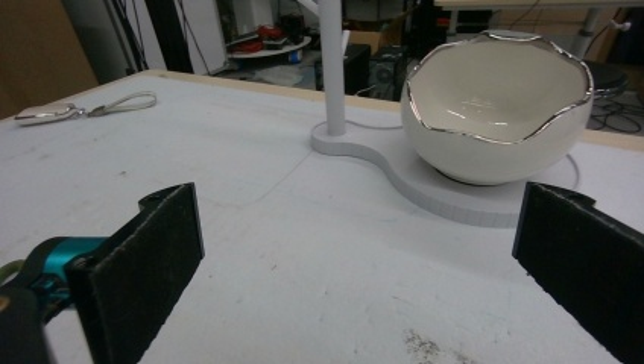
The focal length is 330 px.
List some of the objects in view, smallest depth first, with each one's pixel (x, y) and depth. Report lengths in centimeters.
1. white ceramic bowl: [489, 108]; 30.9 cm
2. white stand: [389, 149]; 32.6 cm
3. silver carabiner strap: [119, 106]; 48.7 cm

